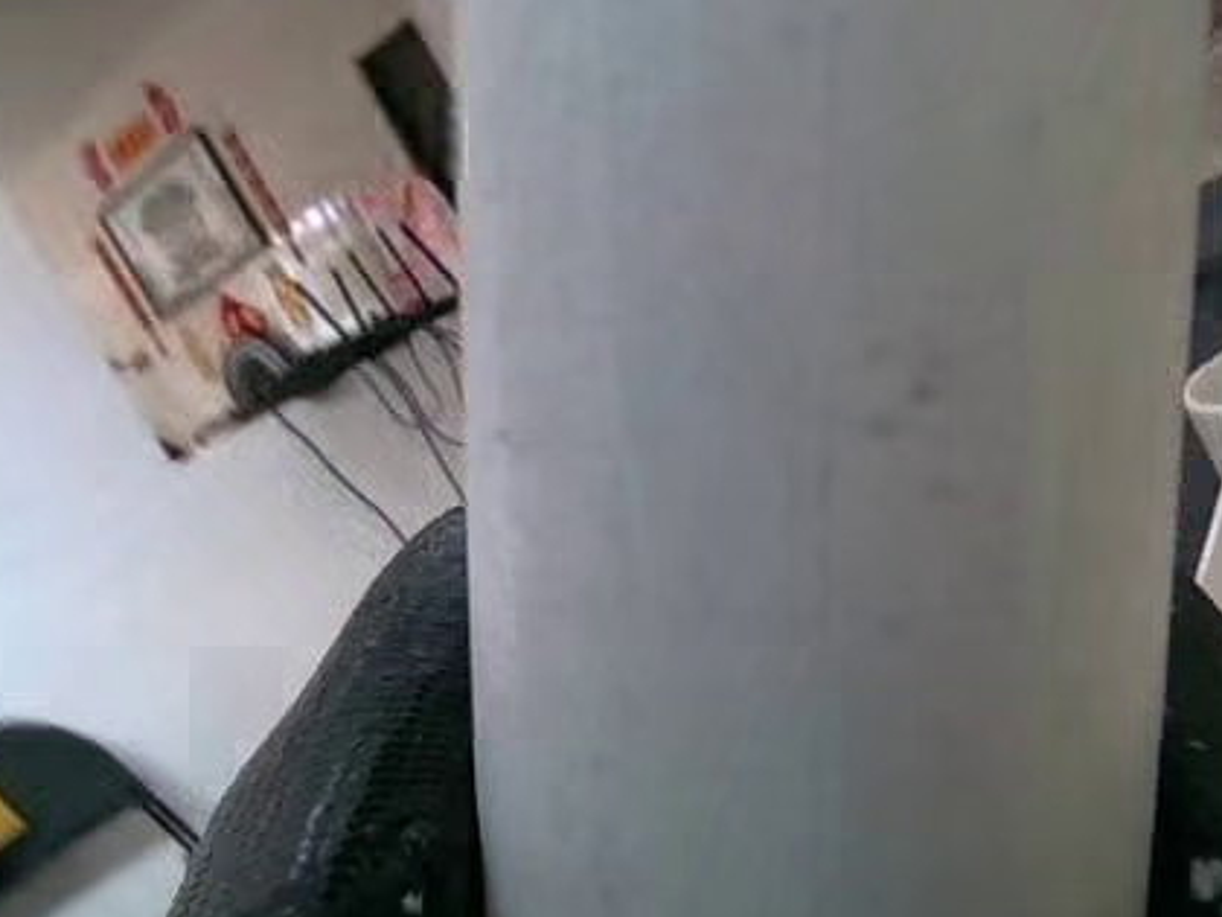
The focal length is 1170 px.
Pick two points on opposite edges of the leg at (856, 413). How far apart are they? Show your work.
Real span ~ 3.6 cm
Edge pixels: (469, 413), (1176, 413)
Apparent span = 1176 - 469 = 707 px
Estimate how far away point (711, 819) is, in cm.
5.4
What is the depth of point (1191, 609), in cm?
7.2
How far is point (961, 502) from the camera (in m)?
0.054
